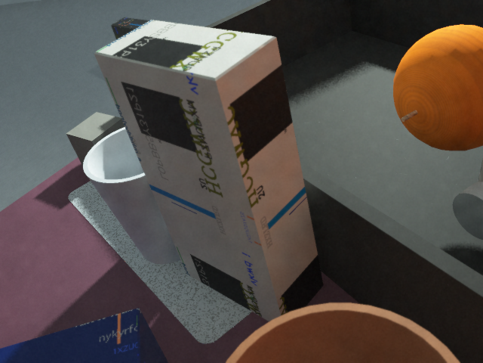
Prompt: Pixel (244, 23) or the box at (219, 158): which one is farther away from the camera?
Response: pixel (244, 23)

Prompt: Tell me the distance from the viewpoint to pixel (405, 349). I need it in m. Roughly is fine. Just the number.
Response: 0.17

Prompt: Is it pixel (447, 7) or pixel (205, 179) that's farther from the camera?
Response: pixel (447, 7)

Prompt: Check whether the distance from the camera to pixel (482, 24) is below 0.8 m.
Response: Yes.

Prompt: For this image, is pixel (78, 338) less than 0.4 m away from the camera?
Response: Yes.

Prompt: If I'm looking through this camera, how far away is pixel (116, 33), in m? Roughly is fine. Just the number.
Response: 1.83

Prompt: Between the box at (219, 158) and pixel (482, 24), how far is it, in m? Roughly is fine. Just the number.
Response: 0.32

